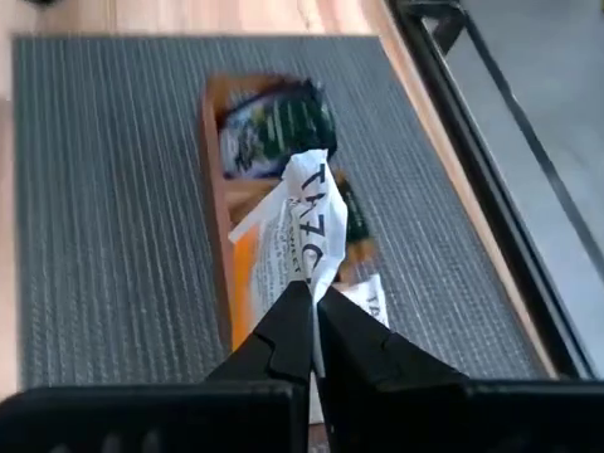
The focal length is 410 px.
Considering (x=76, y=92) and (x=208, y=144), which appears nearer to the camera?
(x=208, y=144)

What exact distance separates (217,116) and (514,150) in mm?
1763

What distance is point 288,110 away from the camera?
0.29m

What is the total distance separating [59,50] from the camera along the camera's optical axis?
1.101ft

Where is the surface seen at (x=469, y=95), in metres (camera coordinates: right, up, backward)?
(0.177, 0.139, -0.444)

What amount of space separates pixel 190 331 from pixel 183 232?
0.240 feet

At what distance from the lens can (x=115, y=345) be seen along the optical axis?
0.25 m

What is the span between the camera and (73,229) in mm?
272

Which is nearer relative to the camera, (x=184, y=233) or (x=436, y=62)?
(x=184, y=233)

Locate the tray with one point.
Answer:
(220, 253)

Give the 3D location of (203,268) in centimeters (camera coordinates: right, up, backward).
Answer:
(-7.1, -3.0, -28.7)

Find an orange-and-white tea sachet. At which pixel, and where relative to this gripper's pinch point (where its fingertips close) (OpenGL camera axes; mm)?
(300, 233), offset (-3, 17, -3)

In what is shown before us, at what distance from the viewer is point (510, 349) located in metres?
0.33

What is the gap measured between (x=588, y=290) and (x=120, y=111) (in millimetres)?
1703

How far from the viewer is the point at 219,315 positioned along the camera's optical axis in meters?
0.28

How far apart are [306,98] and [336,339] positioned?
25.0cm

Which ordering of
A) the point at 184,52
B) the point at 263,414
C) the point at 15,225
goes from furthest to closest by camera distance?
1. the point at 184,52
2. the point at 15,225
3. the point at 263,414

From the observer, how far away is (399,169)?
382 millimetres

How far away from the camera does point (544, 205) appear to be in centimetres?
165.8
